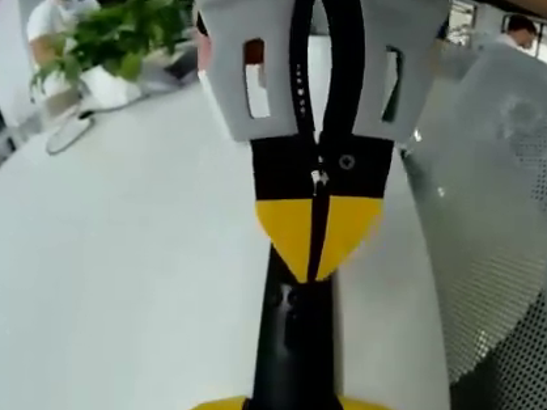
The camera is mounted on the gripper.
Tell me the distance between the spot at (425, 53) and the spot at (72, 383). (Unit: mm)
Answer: about 270 mm
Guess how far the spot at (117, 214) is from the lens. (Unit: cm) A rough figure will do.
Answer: about 26 cm
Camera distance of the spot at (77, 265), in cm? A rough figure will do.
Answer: about 21 cm
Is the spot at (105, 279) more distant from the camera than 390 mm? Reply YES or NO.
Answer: NO
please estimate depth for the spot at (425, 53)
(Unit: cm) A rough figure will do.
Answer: about 7 cm
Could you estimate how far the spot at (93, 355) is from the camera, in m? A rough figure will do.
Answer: about 0.15 m
